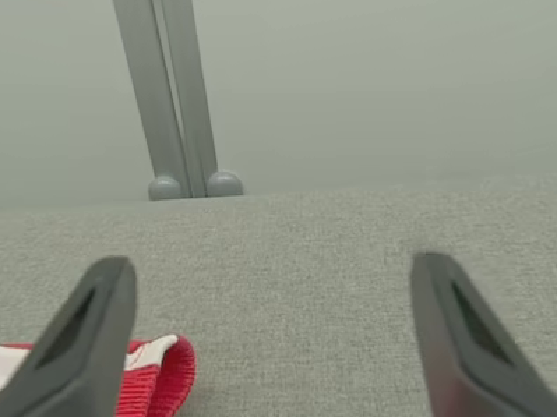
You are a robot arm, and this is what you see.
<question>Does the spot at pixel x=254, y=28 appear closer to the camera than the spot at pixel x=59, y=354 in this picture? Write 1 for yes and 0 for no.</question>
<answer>0</answer>
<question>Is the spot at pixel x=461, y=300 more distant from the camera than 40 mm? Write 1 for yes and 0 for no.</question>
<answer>1</answer>
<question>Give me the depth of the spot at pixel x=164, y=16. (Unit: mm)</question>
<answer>686</answer>
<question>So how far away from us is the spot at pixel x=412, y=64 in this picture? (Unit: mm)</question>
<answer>694</answer>
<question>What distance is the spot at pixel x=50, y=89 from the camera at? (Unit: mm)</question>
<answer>730</answer>
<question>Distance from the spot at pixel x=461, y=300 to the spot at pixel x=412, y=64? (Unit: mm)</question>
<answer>627</answer>
